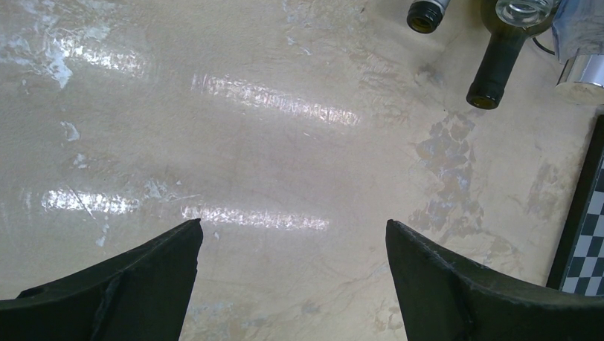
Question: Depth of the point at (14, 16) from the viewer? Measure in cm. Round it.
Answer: approx. 21 cm

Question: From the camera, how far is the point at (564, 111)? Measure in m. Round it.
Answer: approx. 0.44 m

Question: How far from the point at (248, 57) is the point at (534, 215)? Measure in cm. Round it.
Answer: approx. 46 cm

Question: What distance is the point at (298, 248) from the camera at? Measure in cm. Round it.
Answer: approx. 33 cm

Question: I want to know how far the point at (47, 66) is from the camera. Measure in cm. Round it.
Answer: approx. 23 cm

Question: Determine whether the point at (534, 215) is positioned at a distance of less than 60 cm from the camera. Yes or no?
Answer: yes

